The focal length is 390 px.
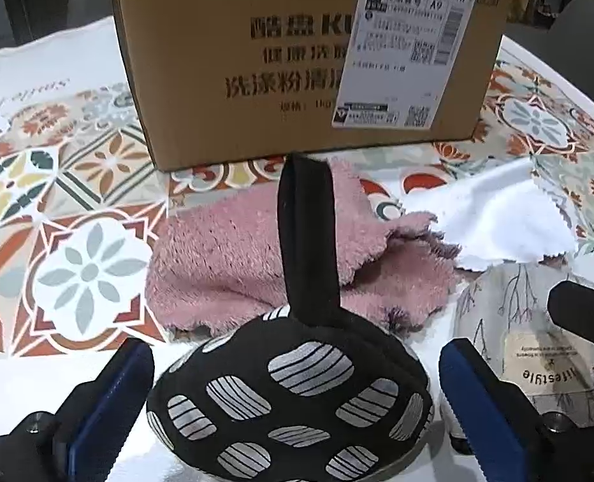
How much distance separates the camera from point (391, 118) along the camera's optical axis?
240 millimetres

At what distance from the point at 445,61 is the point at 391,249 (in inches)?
5.31

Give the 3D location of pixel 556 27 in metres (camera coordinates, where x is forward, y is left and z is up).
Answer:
(0.436, -0.399, 0.326)

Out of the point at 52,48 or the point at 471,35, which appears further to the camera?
the point at 52,48

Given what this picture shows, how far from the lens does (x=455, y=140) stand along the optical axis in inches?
10.49

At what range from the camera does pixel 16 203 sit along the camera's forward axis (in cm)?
22.3

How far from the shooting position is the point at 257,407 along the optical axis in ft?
0.308

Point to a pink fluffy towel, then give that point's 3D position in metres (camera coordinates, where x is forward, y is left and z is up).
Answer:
[250, 255], at (0.157, 0.019, -0.006)

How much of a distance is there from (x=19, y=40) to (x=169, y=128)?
160.1cm

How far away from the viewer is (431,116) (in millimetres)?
244

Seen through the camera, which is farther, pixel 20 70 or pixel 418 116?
pixel 20 70

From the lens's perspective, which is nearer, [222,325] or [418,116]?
[222,325]

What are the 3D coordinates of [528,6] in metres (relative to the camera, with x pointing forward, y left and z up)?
(1.744, -1.401, 1.409)

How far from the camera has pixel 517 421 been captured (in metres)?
0.067

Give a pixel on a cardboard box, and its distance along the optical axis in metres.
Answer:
(301,39), 0.187 metres

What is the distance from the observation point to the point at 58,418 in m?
0.068

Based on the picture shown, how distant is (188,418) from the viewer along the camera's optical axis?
0.347ft

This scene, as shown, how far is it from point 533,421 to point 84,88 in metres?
0.426

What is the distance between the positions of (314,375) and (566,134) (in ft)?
1.141
